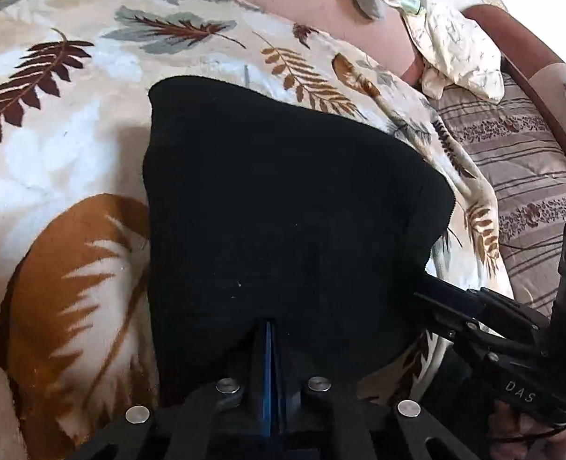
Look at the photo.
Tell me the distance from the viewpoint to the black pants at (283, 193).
151 mm.
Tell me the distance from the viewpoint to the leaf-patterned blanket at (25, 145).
119 mm.
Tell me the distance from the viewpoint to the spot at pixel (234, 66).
269 mm.
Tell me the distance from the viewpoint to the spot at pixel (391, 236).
177 mm.
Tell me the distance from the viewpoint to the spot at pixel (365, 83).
460 mm.
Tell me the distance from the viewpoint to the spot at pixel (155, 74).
207 mm.
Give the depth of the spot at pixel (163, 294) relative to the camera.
114 mm.
